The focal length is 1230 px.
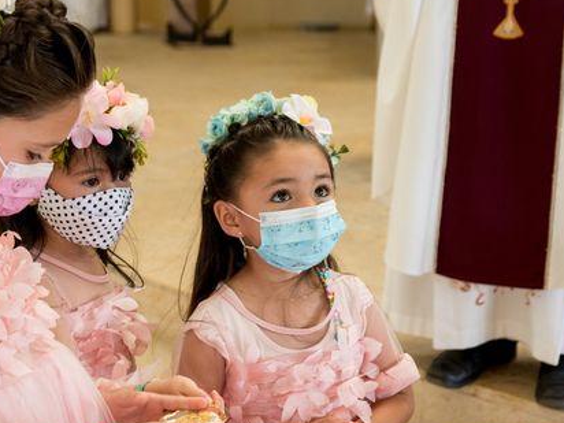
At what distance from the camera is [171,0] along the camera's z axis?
10111 millimetres

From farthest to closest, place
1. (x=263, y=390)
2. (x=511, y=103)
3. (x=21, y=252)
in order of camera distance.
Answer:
(x=511, y=103) > (x=263, y=390) > (x=21, y=252)

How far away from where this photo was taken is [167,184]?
18.2ft

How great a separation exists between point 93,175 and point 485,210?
1.28m

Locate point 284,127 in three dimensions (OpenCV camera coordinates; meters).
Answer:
(0.00, -0.16, 2.37)

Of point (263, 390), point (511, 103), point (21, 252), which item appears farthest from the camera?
point (511, 103)

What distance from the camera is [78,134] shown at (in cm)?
238

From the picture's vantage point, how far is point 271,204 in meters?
2.31

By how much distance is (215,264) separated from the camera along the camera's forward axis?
96.6 inches

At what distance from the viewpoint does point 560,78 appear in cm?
315

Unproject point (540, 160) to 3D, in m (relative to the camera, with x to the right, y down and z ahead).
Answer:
(0.68, -0.13, 3.23)

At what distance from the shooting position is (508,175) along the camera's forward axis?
3.28m

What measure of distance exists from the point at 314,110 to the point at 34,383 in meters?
0.81

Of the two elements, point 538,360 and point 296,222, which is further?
point 538,360

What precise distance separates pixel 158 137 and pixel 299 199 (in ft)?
13.6

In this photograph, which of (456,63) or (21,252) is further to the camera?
(456,63)

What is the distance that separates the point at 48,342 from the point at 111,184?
0.53 m

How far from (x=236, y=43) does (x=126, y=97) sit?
7.64m

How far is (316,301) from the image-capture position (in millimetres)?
2433

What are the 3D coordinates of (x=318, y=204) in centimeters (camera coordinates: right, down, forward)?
(7, -1, 231)

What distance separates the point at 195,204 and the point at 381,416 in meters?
2.77

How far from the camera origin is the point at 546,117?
10.5 ft

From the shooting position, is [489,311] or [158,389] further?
[489,311]
